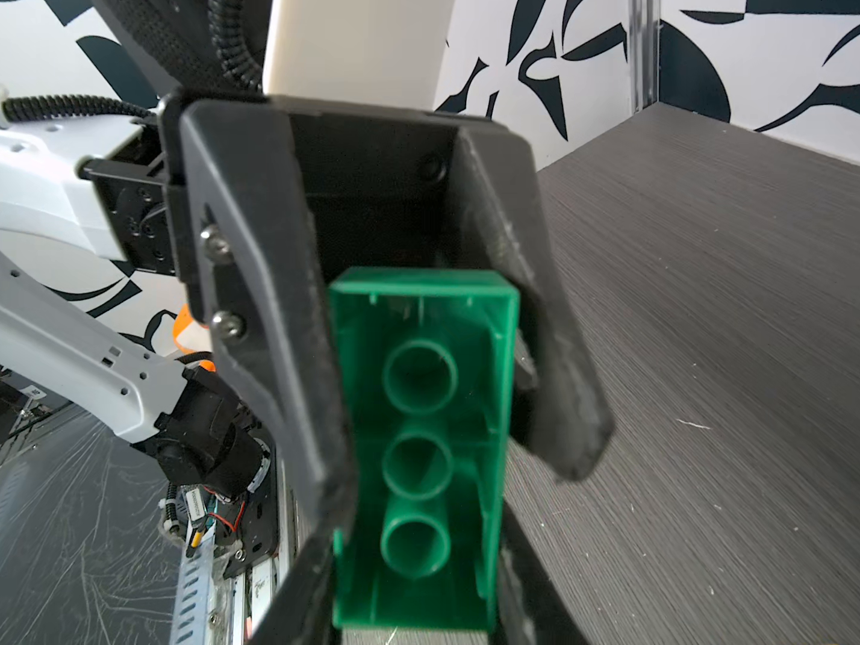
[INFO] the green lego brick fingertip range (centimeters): 1.6
